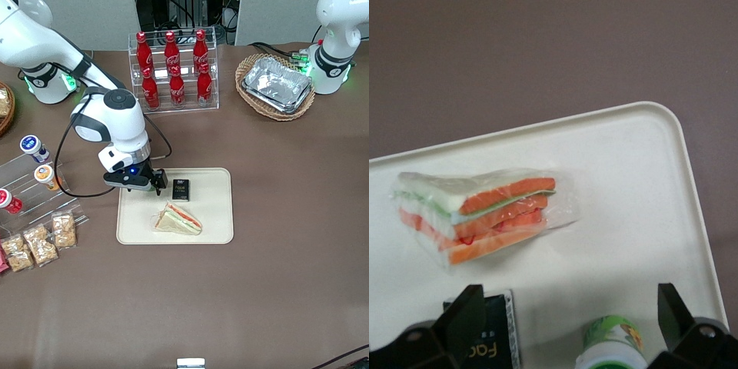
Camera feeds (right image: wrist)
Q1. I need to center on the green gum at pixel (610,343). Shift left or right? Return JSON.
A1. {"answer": "right"}

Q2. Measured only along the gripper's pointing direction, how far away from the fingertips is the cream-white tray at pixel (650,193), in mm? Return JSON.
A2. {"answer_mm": 122}

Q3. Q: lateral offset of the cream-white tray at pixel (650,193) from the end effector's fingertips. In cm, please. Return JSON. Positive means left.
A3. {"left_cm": -6.3}

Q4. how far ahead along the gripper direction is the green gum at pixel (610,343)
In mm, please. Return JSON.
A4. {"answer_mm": 34}

